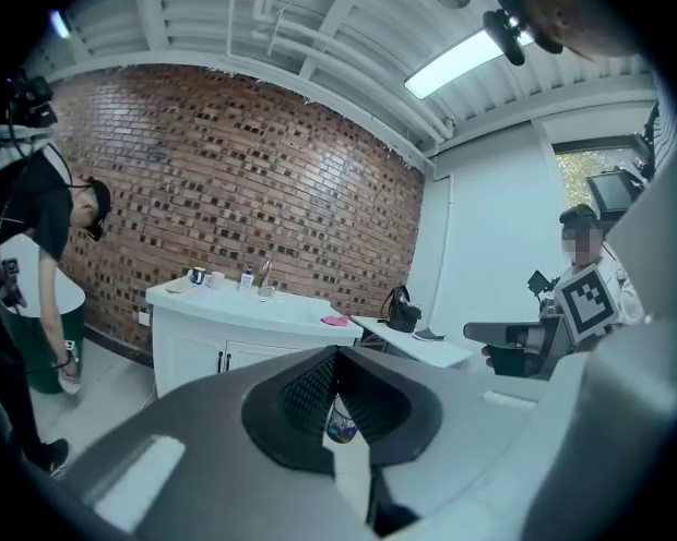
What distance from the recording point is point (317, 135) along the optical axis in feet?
3.706

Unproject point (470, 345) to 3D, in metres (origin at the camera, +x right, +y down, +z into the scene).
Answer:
(1.003, 0.576, 1.010)

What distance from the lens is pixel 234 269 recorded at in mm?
992

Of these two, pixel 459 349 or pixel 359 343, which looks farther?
pixel 359 343

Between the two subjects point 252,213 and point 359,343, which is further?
point 359,343

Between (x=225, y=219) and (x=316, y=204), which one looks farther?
(x=316, y=204)

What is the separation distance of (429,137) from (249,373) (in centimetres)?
259.5

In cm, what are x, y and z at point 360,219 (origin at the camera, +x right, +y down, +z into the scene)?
(19.5, -44.2, 139.3)

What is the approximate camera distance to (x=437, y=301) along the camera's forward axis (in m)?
1.356

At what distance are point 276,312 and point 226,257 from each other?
52.7cm

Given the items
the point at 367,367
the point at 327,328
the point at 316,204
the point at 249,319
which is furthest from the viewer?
the point at 316,204

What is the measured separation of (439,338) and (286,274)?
4.033 feet

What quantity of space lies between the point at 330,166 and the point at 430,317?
1.576 m

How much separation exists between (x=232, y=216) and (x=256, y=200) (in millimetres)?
195

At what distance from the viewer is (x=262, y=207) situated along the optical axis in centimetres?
103.0

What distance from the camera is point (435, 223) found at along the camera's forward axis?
156.7cm

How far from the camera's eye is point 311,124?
1095mm

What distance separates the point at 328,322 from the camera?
89.3 centimetres

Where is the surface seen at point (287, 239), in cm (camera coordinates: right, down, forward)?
(-36.1, -22.1, 113.4)

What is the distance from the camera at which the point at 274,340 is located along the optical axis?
0.693 metres

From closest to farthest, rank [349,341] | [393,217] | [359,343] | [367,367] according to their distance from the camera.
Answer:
[367,367]
[349,341]
[359,343]
[393,217]

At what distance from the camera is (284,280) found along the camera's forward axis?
115.3 centimetres

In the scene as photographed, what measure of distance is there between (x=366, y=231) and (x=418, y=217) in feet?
2.609
